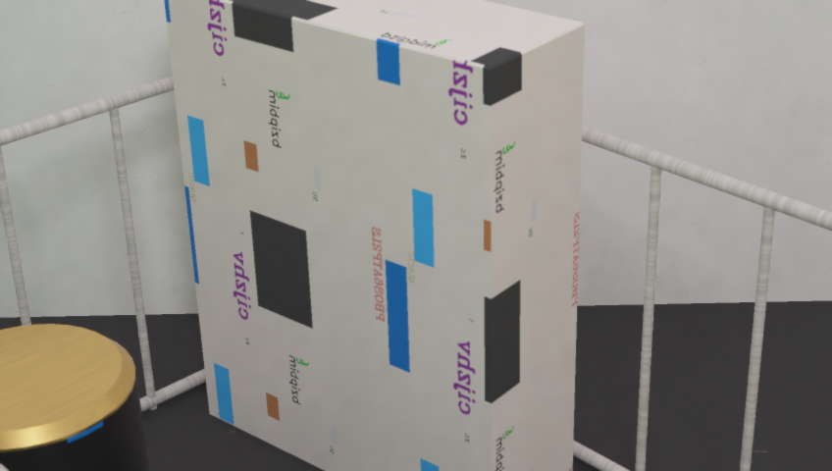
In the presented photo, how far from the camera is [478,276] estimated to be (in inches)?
20.00

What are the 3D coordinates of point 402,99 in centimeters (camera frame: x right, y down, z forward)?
(-0.5, -4.7, 49.9)

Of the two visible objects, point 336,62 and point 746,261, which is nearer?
point 336,62

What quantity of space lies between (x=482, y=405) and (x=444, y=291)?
0.046 metres

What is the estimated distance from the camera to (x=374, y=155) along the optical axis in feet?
1.703

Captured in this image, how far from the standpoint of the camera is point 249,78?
0.547 m

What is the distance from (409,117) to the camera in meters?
0.501

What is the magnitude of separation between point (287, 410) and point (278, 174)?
0.112 metres

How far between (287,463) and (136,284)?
102 mm

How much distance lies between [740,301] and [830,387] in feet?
0.272

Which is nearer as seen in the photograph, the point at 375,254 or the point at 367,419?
the point at 375,254

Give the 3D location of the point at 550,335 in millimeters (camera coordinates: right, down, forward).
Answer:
(51, 38, 549)

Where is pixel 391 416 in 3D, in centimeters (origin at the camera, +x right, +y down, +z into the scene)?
(-0.9, 7.1, 56.8)

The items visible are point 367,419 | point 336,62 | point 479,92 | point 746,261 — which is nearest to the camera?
point 479,92

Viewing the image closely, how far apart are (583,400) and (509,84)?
218 mm

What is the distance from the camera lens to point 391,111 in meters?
0.505

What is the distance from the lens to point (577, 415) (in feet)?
2.109

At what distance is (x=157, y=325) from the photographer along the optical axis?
0.723 metres

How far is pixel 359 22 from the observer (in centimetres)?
51.3

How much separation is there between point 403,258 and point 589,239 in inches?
8.04

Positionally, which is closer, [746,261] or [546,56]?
[546,56]

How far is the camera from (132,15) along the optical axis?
66.1cm

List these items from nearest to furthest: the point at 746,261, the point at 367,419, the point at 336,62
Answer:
1. the point at 336,62
2. the point at 367,419
3. the point at 746,261
